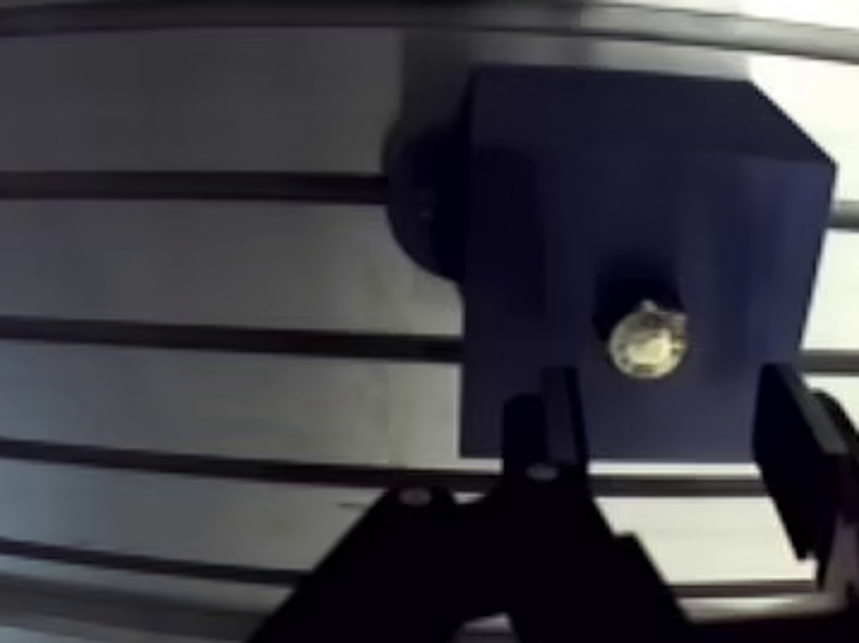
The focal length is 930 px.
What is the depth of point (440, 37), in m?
0.231
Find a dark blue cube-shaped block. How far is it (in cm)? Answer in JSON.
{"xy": [651, 185], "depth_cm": 17.7}
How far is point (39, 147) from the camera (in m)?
0.241
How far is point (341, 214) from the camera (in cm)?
25.4
